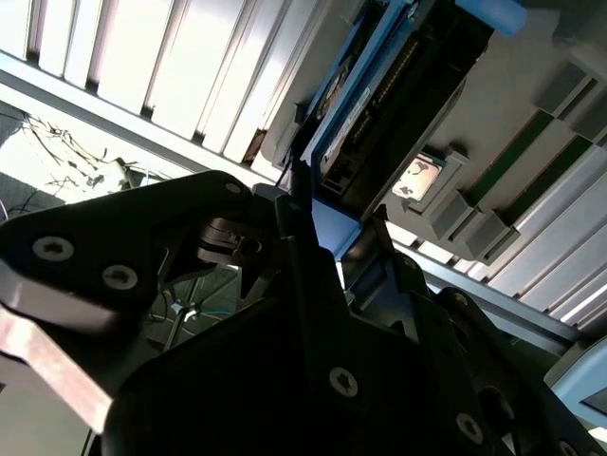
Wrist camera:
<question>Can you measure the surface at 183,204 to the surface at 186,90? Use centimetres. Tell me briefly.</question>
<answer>Roughly 19.7 centimetres.</answer>
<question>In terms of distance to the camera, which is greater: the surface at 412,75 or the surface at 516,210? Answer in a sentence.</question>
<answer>The surface at 516,210 is deeper.</answer>
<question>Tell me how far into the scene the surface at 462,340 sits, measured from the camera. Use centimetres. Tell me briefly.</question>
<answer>About 10.5 centimetres from the camera.</answer>
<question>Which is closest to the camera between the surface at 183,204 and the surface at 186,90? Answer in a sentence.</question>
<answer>The surface at 183,204 is closer to the camera.</answer>
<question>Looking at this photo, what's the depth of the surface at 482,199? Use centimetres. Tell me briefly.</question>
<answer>Close to 28.3 centimetres.</answer>
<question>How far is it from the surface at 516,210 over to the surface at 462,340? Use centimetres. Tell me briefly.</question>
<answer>roughly 22.2 centimetres</answer>
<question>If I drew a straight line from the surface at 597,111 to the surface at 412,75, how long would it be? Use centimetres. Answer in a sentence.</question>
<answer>My estimate is 20.7 centimetres.</answer>
